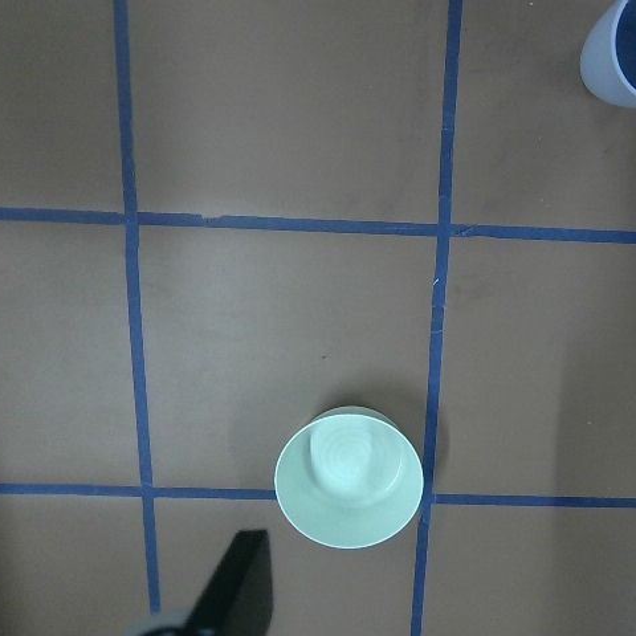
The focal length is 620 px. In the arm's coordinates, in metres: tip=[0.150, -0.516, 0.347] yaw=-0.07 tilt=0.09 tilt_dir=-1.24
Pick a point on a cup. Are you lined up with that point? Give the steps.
Cup: pixel (347, 471)
Where the gripper would land: (410, 312)
Gap right in the picture ≈ -0.057 m
Gap up in the picture ≈ -0.140 m
Picture right, in the arm's axes = (cos(yaw), sin(yaw)) = (cos(-0.07), sin(-0.07)) = (0.998, -0.070)
Picture up, in the arm's axes = (-sin(yaw), cos(yaw)) = (0.070, 0.998)
Move = gap right * picture right + gap up * picture up = -0.057 * (0.998, -0.070) + (-0.140) * (0.070, 0.998) = (-0.067, -0.136) m
Target = tip + move = (0.150, -0.516) + (-0.067, -0.136) = (0.083, -0.652) m
Distance to move = sqrt((-0.067)^2 + (-0.136)^2) = 0.152 m
Lined up (within 0.02 m)? 0.152 >= 0.02, so no
